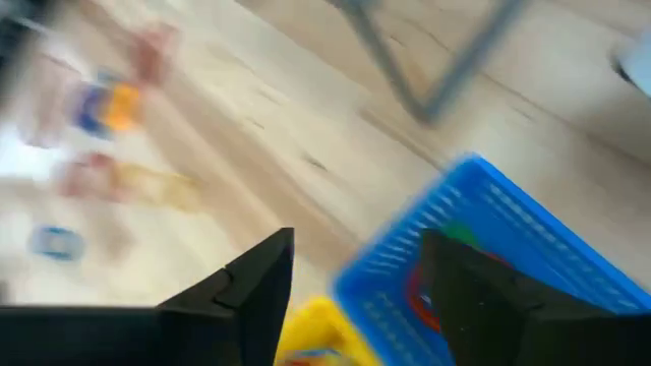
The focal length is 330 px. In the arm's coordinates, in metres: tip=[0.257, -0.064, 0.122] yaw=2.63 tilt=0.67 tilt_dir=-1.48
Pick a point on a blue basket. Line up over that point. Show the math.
Blue basket: at (475, 198)
Spot straight below the gripper: (408, 241)
Error right in the image ≈ 0.038 m
Error up in the image ≈ 0.027 m
Image right, in the arm's axes = (cos(yaw), sin(yaw)) = (cos(2.63), sin(2.63)) = (-0.872, 0.490)
Image up, in the arm's axes = (-sin(yaw), cos(yaw)) = (-0.490, -0.872)
Move = error right × image right + error up × image up = 0.038 × (-0.872, 0.490) + 0.027 × (-0.490, -0.872) = (-0.046, -0.005) m
New position = tip + move = (0.257, -0.064) + (-0.046, -0.005) = (0.211, -0.069) m
Length of the move = √((-0.046)² + (-0.005)²) = 0.046 m
Lined up to begin with (within 0.02 m)? 0.046 ≥ 0.02, so no
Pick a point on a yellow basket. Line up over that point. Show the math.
Yellow basket: at (317, 328)
Spot straight below the gripper: (408, 241)
Error right in the image ≈ -0.062 m
Error up in the image ≈ -0.057 m
Image right, in the arm's axes = (cos(yaw), sin(yaw)) = (cos(2.63), sin(2.63)) = (-0.872, 0.490)
Image up, in the arm's axes = (-sin(yaw), cos(yaw)) = (-0.490, -0.872)
Move = error right × image right + error up × image up = -0.062 × (-0.872, 0.490) + (-0.057) × (-0.490, -0.872) = (0.082, 0.019) m
New position = tip + move = (0.257, -0.064) + (0.082, 0.019) = (0.339, -0.045) m
Length of the move = √(0.082² + 0.019²) = 0.084 m
Lined up to begin with (within 0.02 m)? 0.084 ≥ 0.02, so no
